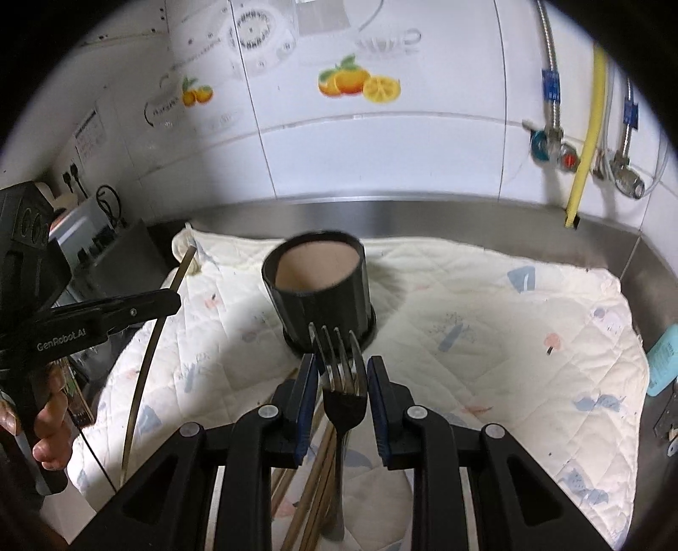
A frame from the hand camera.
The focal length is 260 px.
Comparing how far the surface at (161, 187) and the surface at (534, 240) are from the camera, the farther is the surface at (161, 187).
Comparing how far the surface at (349, 107) and the surface at (354, 418) are from the camera, the farther is the surface at (349, 107).
Comparing how far the surface at (433, 208) and the surface at (266, 196) are from the camera, the farther is the surface at (266, 196).
The range from the camera to the surface at (424, 319) is 309 millimetres.
